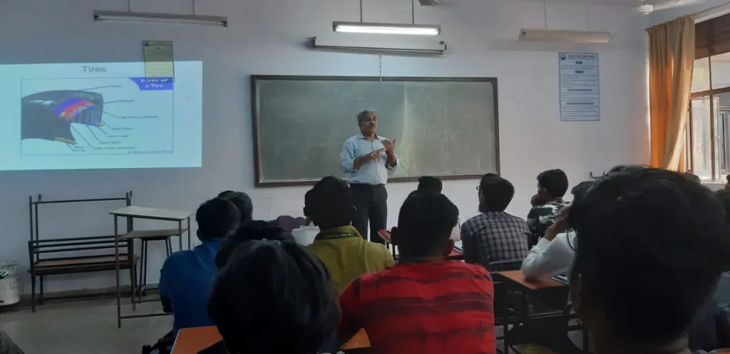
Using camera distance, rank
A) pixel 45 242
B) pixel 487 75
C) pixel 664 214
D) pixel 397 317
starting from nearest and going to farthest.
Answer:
pixel 664 214 < pixel 397 317 < pixel 45 242 < pixel 487 75

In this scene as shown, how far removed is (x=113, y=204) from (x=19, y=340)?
1.57 metres

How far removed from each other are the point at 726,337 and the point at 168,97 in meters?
4.76

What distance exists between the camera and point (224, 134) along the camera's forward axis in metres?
5.13

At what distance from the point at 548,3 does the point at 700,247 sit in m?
5.99

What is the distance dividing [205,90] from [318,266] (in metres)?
4.55

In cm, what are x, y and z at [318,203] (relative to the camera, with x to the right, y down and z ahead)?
(-19, 11, 213)

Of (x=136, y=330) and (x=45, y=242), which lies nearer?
(x=136, y=330)

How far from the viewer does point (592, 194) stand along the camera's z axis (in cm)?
70

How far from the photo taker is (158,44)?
16.3 feet

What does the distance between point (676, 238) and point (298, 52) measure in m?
4.95

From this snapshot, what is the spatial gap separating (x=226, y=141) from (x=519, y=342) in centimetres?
341

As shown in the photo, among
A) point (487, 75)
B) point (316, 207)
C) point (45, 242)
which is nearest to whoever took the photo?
point (316, 207)

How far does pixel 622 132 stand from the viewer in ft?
20.3

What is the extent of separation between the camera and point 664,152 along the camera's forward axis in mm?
5945

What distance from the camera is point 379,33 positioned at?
525 centimetres

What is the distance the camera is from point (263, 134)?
5.16 meters

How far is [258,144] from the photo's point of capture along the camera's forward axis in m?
5.14

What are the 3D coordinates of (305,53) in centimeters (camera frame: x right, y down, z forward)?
(-61, -127, 528)

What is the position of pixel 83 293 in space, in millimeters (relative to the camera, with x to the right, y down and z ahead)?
(-2677, 1110, 4863)

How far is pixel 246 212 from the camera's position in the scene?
3.20m

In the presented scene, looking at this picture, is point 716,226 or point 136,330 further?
point 136,330

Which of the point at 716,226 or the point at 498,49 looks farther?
the point at 498,49
